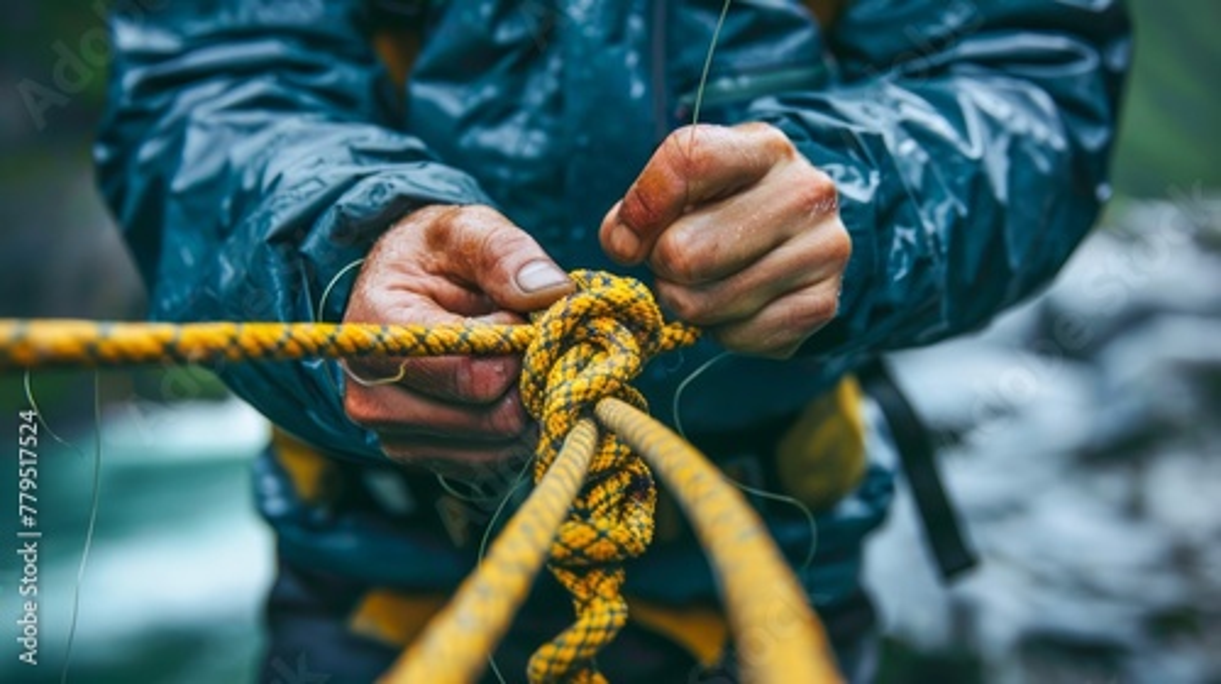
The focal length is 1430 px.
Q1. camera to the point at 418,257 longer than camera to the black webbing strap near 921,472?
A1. no

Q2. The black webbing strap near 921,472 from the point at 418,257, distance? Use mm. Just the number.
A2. 322

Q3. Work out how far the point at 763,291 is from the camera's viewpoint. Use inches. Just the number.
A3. 17.5

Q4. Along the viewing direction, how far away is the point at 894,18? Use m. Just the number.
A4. 0.578

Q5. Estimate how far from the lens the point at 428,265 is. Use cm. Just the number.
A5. 46.0

